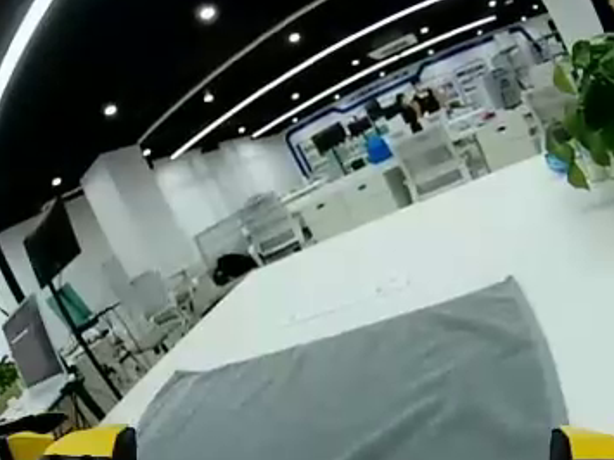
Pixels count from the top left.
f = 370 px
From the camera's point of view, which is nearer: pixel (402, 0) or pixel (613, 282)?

pixel (613, 282)

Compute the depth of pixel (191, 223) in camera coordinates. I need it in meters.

5.55

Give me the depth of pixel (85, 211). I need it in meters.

4.83

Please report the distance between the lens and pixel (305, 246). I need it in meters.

3.25

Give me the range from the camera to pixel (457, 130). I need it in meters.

2.75

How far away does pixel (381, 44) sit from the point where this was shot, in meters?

5.48

